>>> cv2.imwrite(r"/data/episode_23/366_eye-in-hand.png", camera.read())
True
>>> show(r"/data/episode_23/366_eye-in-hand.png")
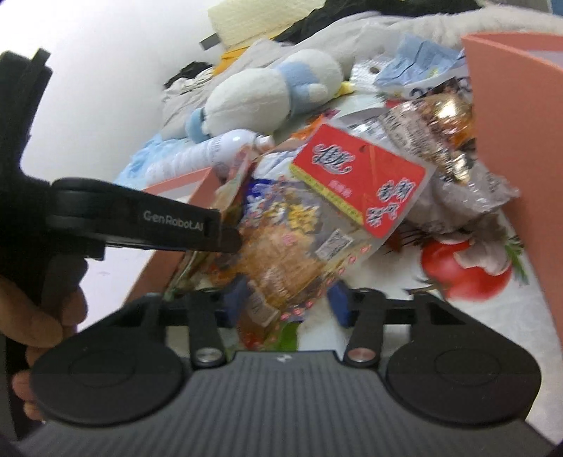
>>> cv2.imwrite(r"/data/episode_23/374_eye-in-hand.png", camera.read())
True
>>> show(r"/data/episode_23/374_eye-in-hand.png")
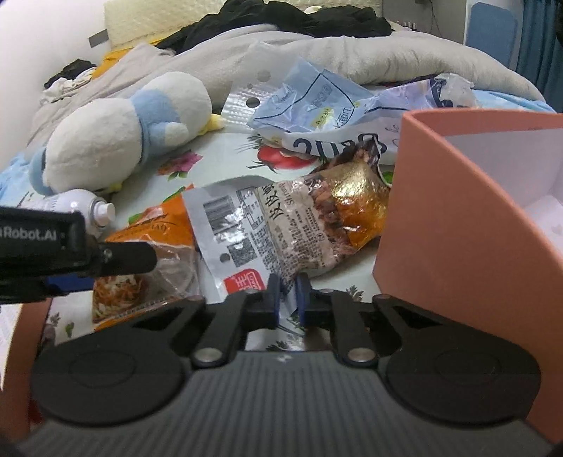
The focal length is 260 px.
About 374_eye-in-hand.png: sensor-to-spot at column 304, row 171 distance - 26 cm.
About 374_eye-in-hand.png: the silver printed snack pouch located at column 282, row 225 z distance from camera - 17 cm.
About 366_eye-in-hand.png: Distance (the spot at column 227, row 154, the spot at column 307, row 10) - 159 cm.
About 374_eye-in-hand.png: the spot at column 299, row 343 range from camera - 15 cm.
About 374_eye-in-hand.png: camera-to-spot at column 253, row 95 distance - 33 cm.
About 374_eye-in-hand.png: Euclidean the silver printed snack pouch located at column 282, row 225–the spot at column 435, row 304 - 11 cm.
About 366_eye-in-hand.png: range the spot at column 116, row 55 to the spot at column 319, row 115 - 164 cm.
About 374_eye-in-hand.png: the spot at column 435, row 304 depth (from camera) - 10 cm.
